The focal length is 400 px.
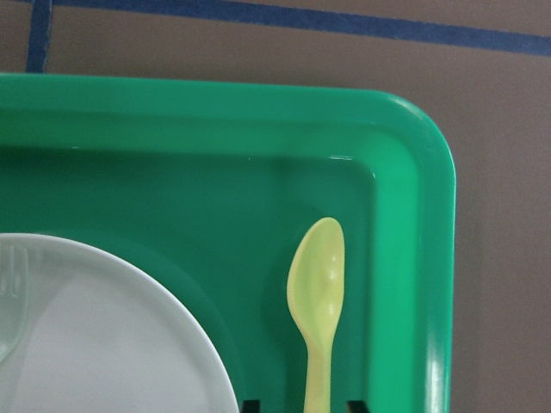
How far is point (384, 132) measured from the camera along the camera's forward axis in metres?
0.17

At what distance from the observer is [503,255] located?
0.642 ft

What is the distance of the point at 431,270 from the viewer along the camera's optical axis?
6.47 inches

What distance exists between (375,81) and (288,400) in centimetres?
15.8

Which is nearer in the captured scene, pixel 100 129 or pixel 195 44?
pixel 100 129

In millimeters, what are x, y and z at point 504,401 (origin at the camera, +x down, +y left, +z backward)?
(94, -111, -194)

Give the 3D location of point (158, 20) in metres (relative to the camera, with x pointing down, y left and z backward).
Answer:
(-0.090, 0.056, -0.190)

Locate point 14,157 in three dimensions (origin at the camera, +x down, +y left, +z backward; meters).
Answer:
(-0.024, 0.121, -0.184)

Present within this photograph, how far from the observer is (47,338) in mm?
178

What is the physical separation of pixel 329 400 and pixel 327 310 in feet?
0.15

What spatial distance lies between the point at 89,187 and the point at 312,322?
4.67 inches

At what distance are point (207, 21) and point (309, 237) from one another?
0.373 feet

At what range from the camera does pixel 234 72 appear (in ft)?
0.63

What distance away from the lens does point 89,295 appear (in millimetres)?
178

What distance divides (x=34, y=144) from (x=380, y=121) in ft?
0.51

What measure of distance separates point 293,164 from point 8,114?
0.394 ft

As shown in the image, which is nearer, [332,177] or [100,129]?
[100,129]

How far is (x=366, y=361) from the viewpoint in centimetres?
18.9

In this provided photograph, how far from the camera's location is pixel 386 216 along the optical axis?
0.615 feet

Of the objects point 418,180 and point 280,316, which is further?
point 280,316

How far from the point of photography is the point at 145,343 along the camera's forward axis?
0.584 feet
